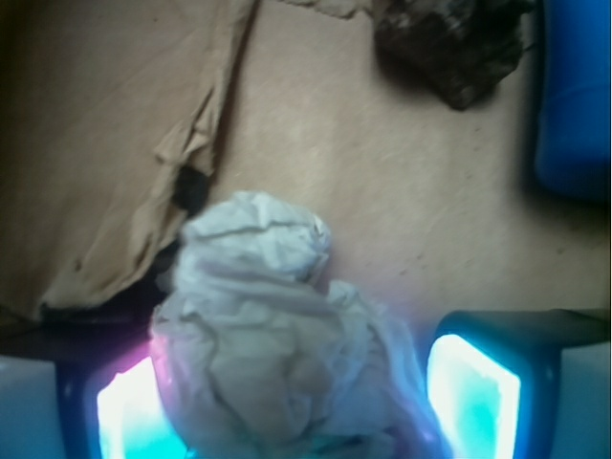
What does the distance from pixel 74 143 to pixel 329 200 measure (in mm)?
72

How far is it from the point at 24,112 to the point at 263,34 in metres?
0.073

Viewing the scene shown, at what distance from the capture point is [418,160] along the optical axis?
3.06 inches

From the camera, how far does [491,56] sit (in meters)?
0.064

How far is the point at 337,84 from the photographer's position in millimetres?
79

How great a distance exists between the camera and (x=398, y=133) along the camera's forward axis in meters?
0.078

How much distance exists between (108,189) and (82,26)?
0.050 meters

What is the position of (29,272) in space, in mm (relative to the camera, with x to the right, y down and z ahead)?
(-76, 11, 86)

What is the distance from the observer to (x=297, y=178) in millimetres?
80

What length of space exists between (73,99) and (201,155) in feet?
0.153

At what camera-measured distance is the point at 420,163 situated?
78 mm

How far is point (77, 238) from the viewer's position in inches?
3.27

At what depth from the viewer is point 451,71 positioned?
6.9 centimetres

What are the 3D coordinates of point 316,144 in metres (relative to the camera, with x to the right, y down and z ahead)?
(0.006, -0.022, 0.079)
